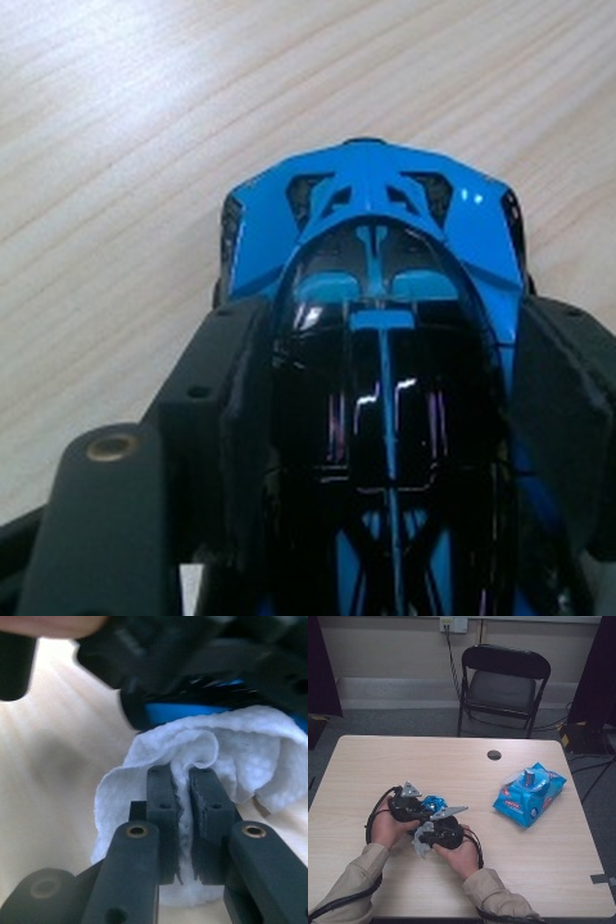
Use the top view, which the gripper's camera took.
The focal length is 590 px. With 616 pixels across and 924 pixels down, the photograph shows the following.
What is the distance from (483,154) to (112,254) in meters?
0.107

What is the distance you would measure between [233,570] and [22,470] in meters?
0.071

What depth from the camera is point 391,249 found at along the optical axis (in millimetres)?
113

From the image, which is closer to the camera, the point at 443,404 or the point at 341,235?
the point at 443,404

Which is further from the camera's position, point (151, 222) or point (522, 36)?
point (522, 36)

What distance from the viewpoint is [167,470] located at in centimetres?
6.5

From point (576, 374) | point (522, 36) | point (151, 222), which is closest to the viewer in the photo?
point (576, 374)

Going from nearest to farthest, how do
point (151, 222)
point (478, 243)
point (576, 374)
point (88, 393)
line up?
1. point (576, 374)
2. point (478, 243)
3. point (88, 393)
4. point (151, 222)

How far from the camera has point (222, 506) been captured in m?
0.071

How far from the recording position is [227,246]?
11.4 centimetres

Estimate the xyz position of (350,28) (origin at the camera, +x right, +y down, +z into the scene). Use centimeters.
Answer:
(1.4, -9.3, 19.7)

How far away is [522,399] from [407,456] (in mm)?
21

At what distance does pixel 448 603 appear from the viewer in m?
0.078

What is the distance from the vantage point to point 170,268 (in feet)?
0.506

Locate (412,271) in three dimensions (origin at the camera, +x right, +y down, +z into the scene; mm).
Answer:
(19, -7, 108)

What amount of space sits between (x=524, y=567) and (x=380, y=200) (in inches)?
2.94

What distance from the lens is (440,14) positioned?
19.9 cm

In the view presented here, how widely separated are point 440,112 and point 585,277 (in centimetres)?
6.6

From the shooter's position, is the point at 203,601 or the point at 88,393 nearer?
the point at 203,601

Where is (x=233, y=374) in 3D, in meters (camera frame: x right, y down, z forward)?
(-0.009, 0.008, 0.075)

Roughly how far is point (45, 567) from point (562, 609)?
65 millimetres

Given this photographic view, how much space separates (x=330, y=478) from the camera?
0.272ft

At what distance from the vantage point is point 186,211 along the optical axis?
16.3 centimetres
